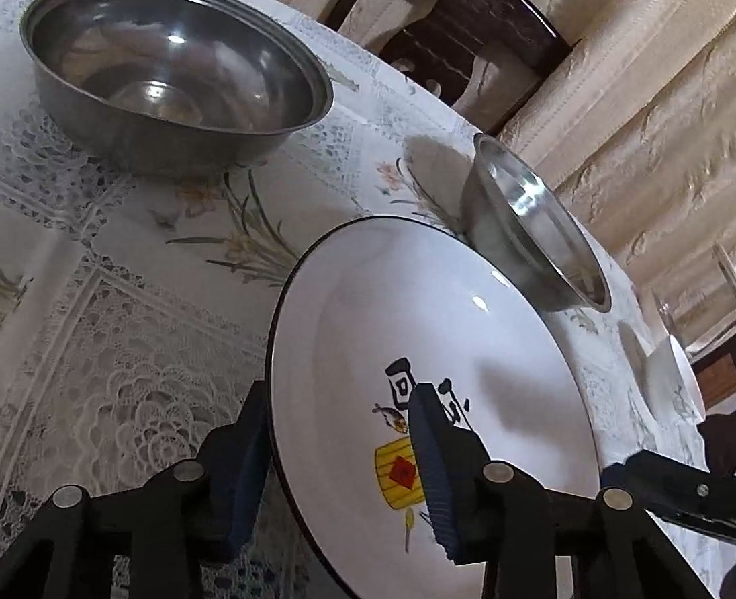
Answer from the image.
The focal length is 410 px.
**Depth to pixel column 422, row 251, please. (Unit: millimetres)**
187 mm

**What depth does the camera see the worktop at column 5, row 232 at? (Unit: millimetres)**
99 mm

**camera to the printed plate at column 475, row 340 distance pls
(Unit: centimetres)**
20 cm

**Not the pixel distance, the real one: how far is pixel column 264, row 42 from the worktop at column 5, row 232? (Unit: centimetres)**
16 cm

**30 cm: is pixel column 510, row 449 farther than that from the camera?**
no

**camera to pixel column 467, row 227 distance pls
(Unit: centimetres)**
28 cm

